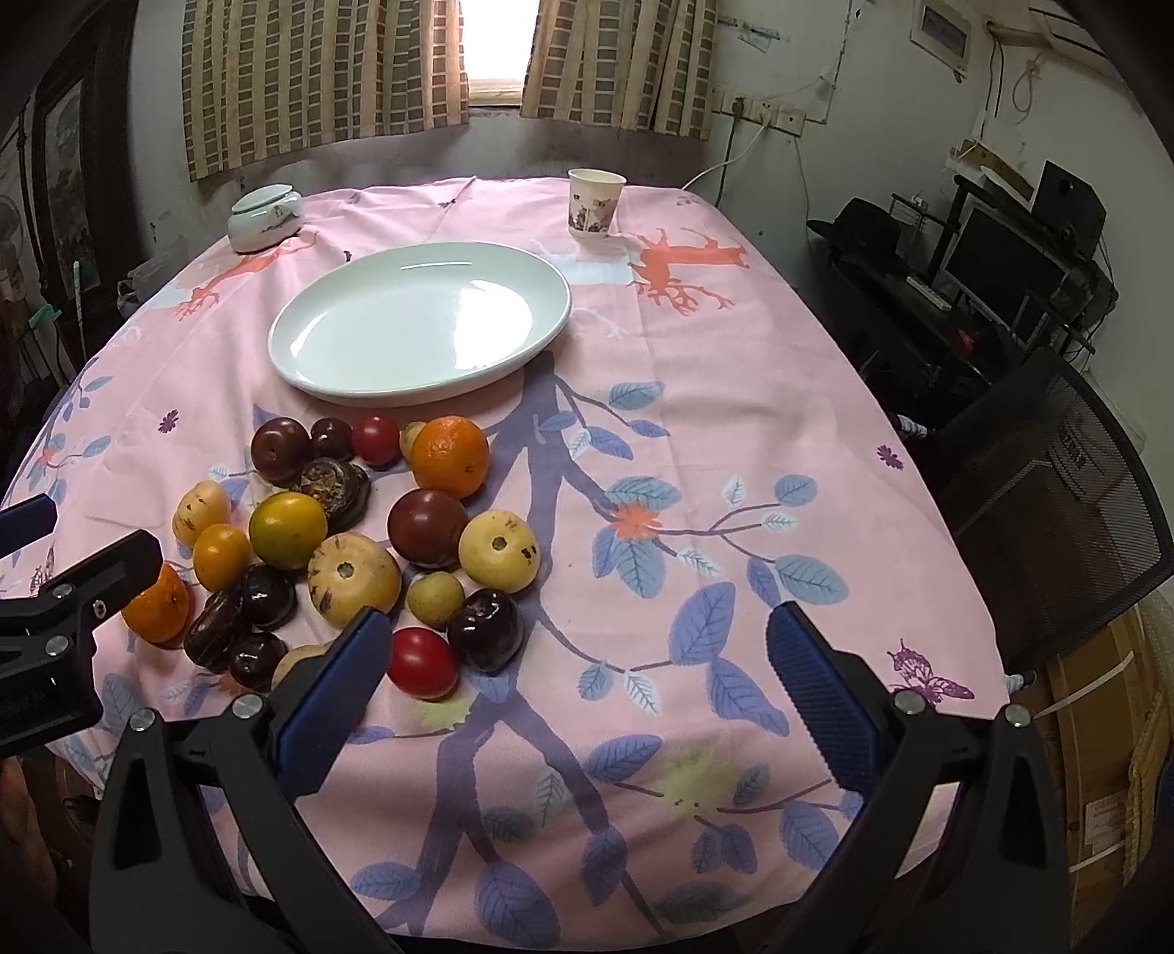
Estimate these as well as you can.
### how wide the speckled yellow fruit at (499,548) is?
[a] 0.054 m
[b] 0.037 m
[b] 0.037 m

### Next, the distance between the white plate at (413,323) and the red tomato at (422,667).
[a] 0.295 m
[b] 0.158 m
[a] 0.295 m

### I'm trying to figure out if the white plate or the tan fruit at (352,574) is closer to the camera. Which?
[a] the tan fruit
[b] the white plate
[a] the tan fruit

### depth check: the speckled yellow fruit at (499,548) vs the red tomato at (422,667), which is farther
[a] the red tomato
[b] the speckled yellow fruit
[b] the speckled yellow fruit

